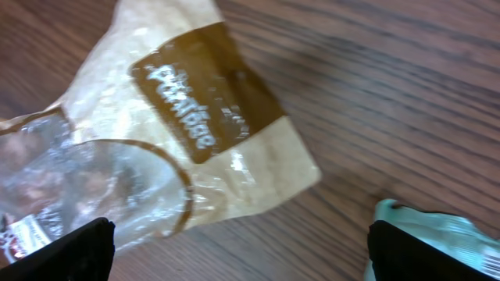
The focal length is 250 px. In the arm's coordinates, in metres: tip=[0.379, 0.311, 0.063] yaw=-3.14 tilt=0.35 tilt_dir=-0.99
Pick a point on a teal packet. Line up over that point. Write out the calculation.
Teal packet: pixel (445, 230)
Going straight down, the gripper lands at: (266, 185)
Error right in the image ≈ 0.097 m
Error up in the image ≈ -0.018 m
Image right, in the arm's axes = (cos(yaw), sin(yaw)) = (cos(-3.14), sin(-3.14)) = (-1.000, -0.002)
Image up, in the arm's axes = (-sin(yaw), cos(yaw)) = (0.002, -1.000)
Move = error right × image right + error up × image up = 0.097 × (-1.000, -0.002) + (-0.018) × (0.002, -1.000) = (-0.097, 0.018) m
Target = tip + move = (0.379, 0.311) + (-0.097, 0.018) = (0.282, 0.329) m
Distance to move = √((-0.097)² + 0.018²) = 0.099 m
Lined up before moving (within 0.02 m)? 0.099 ≥ 0.02, so no
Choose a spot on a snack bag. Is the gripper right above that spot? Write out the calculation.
Snack bag: pixel (164, 151)
Going straight down, the gripper lands at: (266, 185)
Error right in the image ≈ -0.060 m
Error up in the image ≈ 0.020 m
Image right, in the arm's axes = (cos(yaw), sin(yaw)) = (cos(-3.14), sin(-3.14)) = (-1.000, -0.002)
Image up, in the arm's axes = (-sin(yaw), cos(yaw)) = (0.002, -1.000)
Move = error right × image right + error up × image up = -0.060 × (-1.000, -0.002) + 0.020 × (0.002, -1.000) = (0.060, -0.020) m
Target = tip + move = (0.379, 0.311) + (0.060, -0.020) = (0.439, 0.291) m
Distance to move = √(0.060² + (-0.020)²) = 0.063 m
Lined up (within 0.02 m)? 0.063 ≥ 0.02, so no
